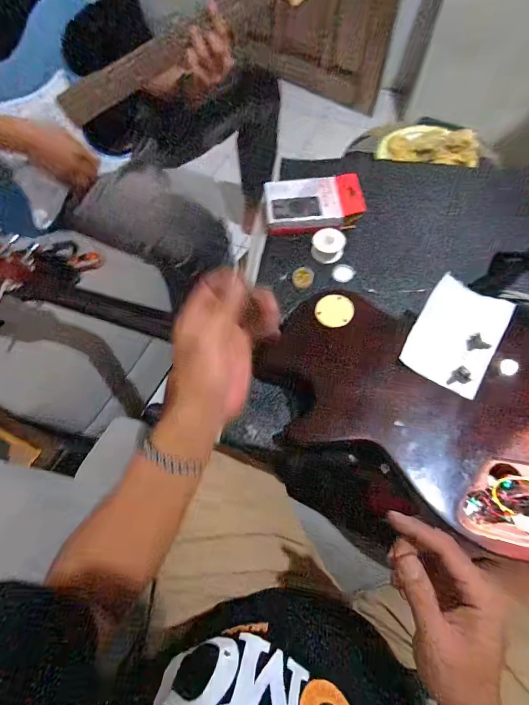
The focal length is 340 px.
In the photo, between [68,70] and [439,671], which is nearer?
[439,671]

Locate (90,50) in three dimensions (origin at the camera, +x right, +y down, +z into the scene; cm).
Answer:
(-36.1, -62.4, 73.4)

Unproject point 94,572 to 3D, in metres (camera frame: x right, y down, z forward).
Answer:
(-0.151, 0.196, 0.301)

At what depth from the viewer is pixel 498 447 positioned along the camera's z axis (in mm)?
390

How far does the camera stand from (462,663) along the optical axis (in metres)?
0.230

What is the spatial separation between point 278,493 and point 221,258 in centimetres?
52.3

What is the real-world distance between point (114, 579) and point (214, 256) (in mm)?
647

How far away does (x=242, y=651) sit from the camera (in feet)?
0.808

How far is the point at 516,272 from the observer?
0.540m

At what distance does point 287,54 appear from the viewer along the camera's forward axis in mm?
1638

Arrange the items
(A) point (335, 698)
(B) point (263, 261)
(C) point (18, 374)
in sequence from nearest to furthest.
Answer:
(A) point (335, 698) → (B) point (263, 261) → (C) point (18, 374)

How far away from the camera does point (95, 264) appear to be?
808 mm

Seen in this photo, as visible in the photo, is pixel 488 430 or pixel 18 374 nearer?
pixel 488 430

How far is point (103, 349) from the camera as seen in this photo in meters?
0.775

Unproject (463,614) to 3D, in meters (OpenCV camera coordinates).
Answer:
(0.146, 0.192, 0.241)

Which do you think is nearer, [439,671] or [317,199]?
[439,671]

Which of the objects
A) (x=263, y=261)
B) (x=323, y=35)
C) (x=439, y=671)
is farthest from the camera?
(x=323, y=35)

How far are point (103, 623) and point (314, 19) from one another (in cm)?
212.7

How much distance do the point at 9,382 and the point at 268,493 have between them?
550 mm

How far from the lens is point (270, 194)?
63.9 centimetres

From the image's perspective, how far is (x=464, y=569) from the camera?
0.252 metres

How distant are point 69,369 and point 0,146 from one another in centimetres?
48.3

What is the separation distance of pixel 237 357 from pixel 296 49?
1925 mm
